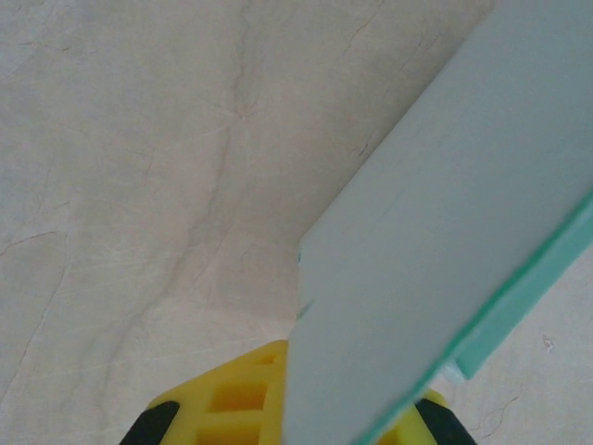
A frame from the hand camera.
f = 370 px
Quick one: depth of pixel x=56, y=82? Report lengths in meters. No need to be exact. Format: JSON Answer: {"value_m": 0.19}
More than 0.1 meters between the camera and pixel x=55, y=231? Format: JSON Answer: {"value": true}
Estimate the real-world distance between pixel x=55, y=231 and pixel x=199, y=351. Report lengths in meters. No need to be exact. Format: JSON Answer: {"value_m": 0.10}
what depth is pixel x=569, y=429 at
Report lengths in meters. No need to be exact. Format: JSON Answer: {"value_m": 0.23}
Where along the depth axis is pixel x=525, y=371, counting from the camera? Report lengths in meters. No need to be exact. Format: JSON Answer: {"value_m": 0.22}
